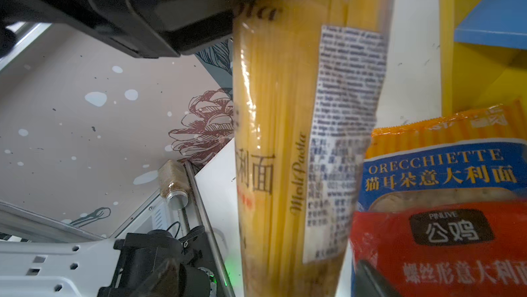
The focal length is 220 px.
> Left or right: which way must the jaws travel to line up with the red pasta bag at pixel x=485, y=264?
right
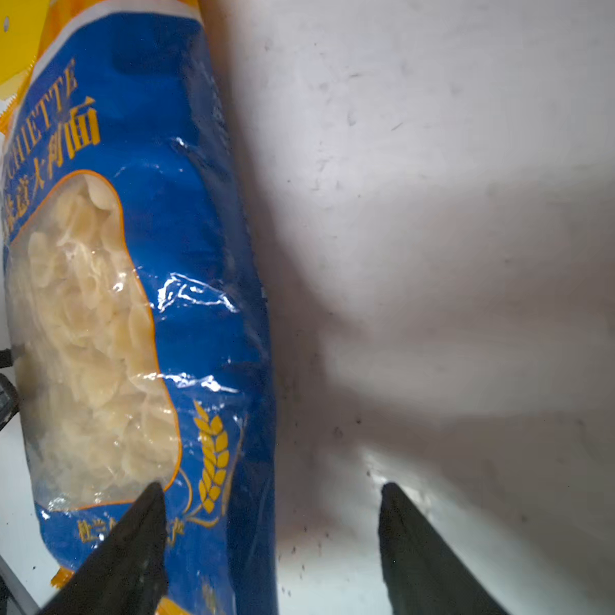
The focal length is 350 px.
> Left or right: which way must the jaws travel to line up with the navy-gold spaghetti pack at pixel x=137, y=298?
left
